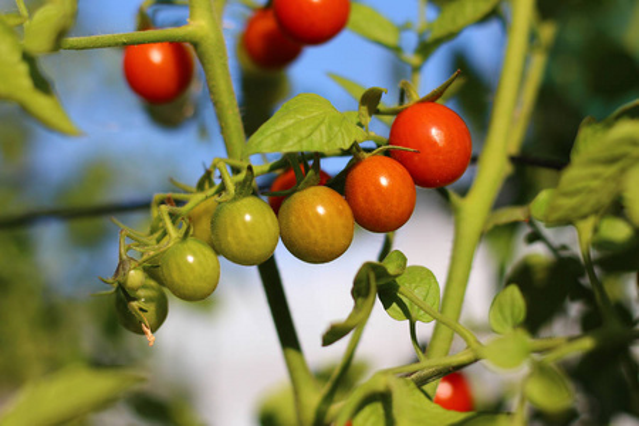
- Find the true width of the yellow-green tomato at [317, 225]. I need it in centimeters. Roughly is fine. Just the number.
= 2
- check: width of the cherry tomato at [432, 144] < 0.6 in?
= no
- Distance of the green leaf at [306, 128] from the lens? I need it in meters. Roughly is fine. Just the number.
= 0.30
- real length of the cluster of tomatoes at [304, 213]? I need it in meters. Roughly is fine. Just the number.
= 0.12
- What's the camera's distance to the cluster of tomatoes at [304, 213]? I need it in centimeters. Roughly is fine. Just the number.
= 32
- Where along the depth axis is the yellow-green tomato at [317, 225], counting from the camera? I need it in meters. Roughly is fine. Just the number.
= 0.32
